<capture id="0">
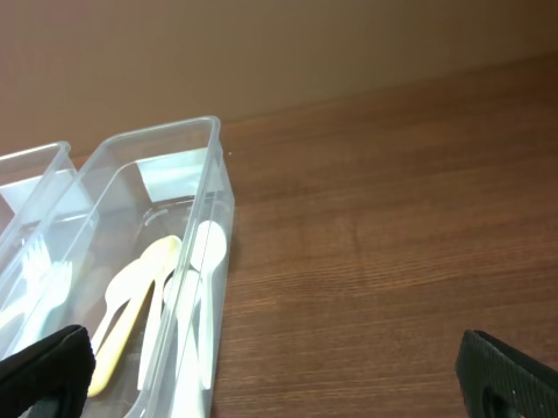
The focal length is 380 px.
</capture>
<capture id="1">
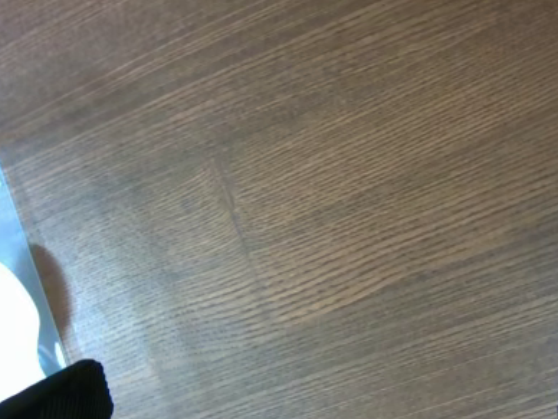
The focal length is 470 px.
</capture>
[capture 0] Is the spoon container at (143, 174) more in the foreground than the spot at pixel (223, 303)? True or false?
False.

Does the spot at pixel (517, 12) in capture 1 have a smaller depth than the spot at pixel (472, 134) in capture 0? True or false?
True.

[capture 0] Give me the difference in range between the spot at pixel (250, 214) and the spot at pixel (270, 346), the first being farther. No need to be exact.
13 centimetres.

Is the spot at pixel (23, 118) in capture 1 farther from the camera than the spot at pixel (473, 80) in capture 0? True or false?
False.

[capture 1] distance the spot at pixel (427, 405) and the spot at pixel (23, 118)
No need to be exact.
28 centimetres.

